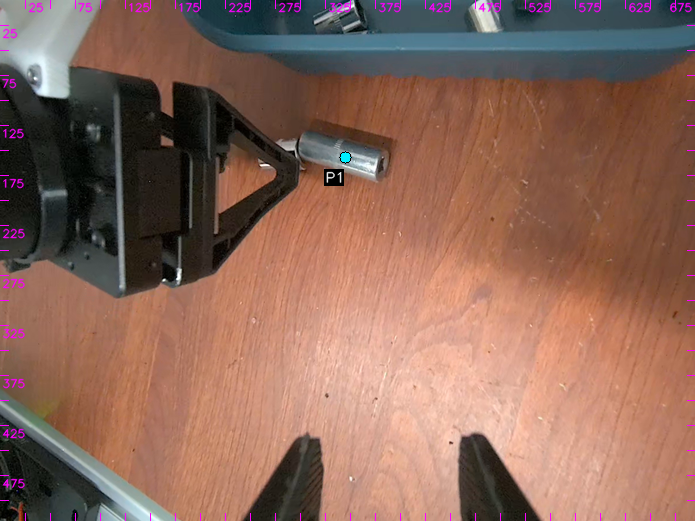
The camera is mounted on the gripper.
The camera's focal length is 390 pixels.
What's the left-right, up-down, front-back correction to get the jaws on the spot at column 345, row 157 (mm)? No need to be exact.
29mm left, then 34mm up, then 137mm forward

